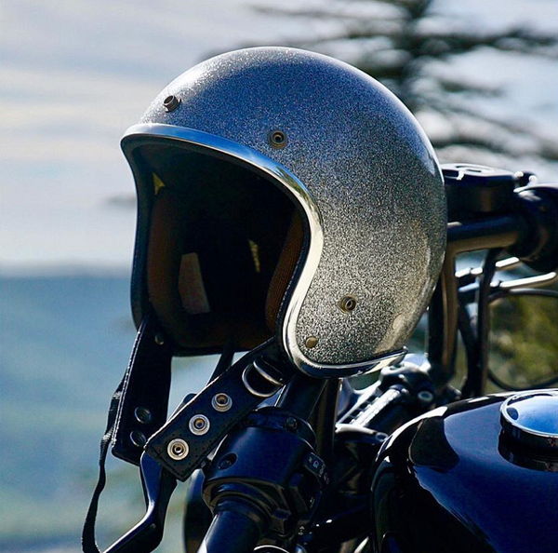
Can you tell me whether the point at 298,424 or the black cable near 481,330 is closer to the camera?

point at 298,424

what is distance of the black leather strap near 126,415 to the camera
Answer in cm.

113.2

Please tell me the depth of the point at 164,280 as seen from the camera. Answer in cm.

120.1

